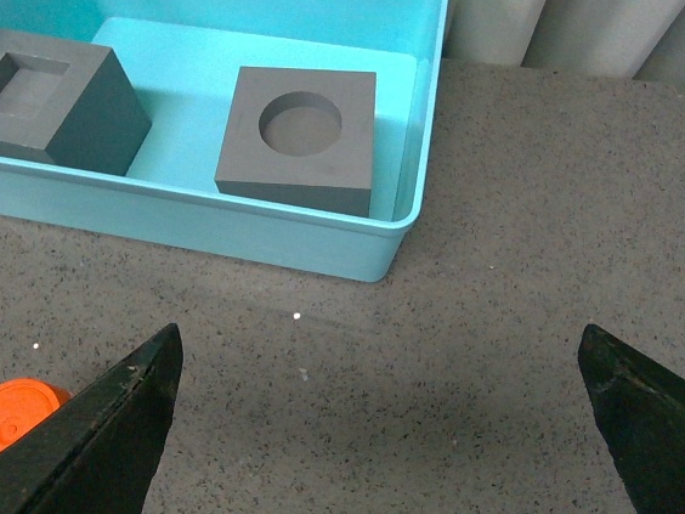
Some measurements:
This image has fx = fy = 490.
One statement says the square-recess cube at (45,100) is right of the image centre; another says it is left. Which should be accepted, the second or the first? the second
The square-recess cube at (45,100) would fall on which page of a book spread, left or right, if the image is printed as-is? left
